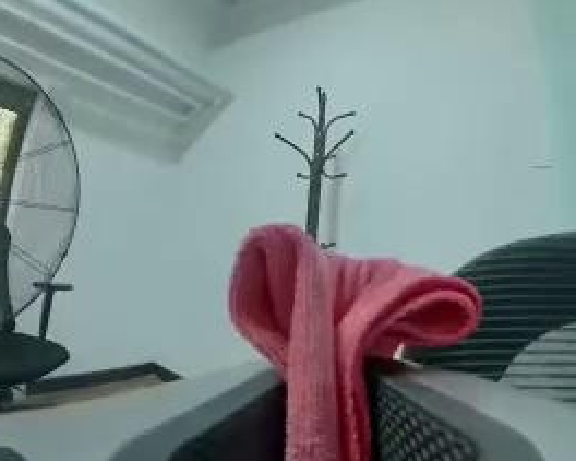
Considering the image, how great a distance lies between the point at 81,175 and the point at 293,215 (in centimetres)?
137.1

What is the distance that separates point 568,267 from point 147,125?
8.319ft

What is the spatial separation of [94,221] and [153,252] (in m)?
0.471

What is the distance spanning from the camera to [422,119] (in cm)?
135.8

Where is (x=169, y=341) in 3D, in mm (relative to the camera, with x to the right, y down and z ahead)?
(-837, 779, 2246)

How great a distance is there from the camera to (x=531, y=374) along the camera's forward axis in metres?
0.111

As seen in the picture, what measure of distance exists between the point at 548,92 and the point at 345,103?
977 mm

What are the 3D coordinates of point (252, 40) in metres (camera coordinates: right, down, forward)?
(-0.292, -1.359, 2.156)

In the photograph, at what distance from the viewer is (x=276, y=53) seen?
197.5cm

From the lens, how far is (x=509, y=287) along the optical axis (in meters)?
0.124

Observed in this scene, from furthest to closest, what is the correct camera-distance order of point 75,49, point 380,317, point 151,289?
point 151,289 → point 75,49 → point 380,317

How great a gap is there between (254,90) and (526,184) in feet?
5.527

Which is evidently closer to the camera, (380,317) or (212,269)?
(380,317)

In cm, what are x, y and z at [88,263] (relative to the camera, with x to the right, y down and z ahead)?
(-127.3, 22.3, 198.8)

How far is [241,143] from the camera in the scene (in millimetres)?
2033

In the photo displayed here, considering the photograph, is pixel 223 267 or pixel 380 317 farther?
pixel 223 267

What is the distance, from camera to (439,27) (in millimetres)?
1341

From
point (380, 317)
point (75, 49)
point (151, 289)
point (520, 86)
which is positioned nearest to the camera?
point (380, 317)

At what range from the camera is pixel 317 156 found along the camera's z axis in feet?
4.712

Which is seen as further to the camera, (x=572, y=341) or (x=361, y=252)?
(x=361, y=252)

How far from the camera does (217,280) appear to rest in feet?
6.633

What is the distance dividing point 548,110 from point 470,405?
1.478 meters

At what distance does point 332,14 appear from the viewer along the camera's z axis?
5.769 ft
